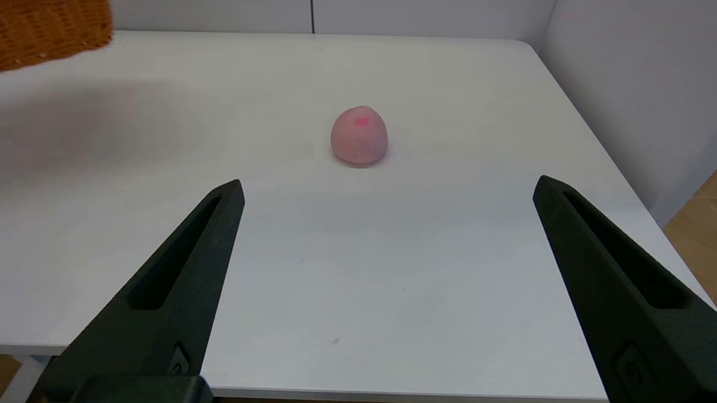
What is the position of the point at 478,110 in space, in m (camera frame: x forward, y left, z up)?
(0.483, -0.151, 0.114)

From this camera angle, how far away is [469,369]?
0.243 meters

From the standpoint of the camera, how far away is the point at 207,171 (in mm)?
384

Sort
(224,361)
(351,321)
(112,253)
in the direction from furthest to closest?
(112,253) > (351,321) > (224,361)

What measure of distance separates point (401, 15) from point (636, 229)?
1.591 ft

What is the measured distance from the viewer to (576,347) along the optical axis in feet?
0.838

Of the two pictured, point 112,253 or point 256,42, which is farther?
point 256,42

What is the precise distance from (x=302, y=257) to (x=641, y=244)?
0.287 meters

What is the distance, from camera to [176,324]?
7.4 cm

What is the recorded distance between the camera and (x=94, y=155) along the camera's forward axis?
1.314 feet

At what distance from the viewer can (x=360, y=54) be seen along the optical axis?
1.992ft

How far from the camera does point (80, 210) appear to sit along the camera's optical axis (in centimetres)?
34.0

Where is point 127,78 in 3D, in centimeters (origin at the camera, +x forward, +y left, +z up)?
(53.2, 32.6, 17.3)

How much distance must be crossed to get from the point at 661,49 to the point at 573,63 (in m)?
0.179

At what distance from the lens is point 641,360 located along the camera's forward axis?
76mm

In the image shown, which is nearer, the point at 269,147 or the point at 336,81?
the point at 269,147

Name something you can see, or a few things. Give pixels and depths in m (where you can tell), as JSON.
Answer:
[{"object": "peach", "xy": [359, 135], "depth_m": 0.373}, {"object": "basket", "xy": [38, 23]}]

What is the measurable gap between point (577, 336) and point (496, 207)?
0.130 m
